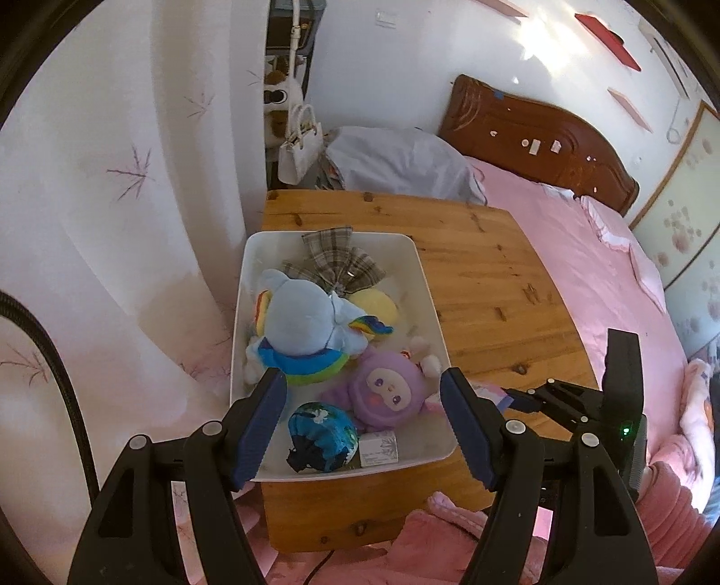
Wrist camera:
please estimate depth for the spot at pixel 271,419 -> approx. 4.0 in
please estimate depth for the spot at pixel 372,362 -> approx. 12.5 in
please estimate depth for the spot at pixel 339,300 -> approx. 11.8 in
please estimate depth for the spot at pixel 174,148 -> approx. 9.7 in
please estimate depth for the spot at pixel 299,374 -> approx. 9.8 in
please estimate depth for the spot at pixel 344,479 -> approx. 11.2 in
